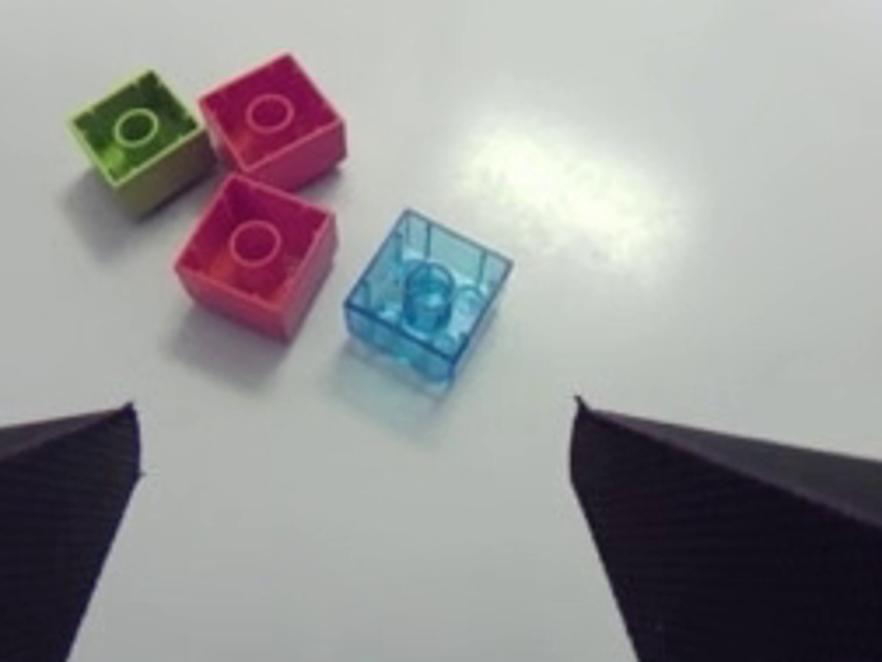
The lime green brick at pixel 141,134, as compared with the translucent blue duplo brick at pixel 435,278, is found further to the left in the image.
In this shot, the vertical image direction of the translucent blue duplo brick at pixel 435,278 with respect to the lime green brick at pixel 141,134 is down.
